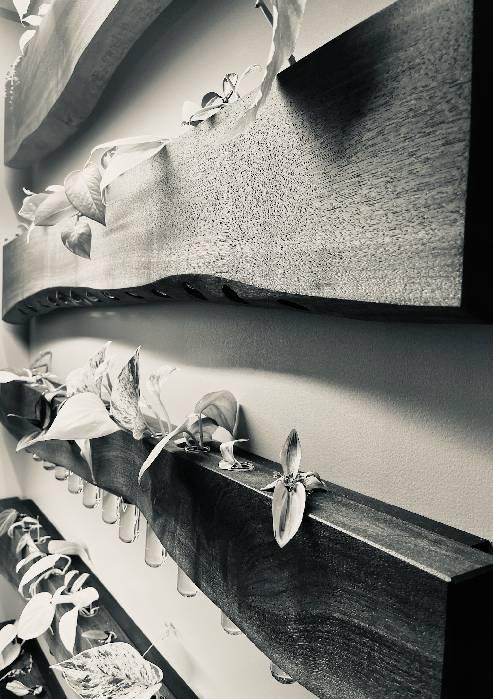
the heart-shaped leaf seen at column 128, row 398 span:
9.0 cm
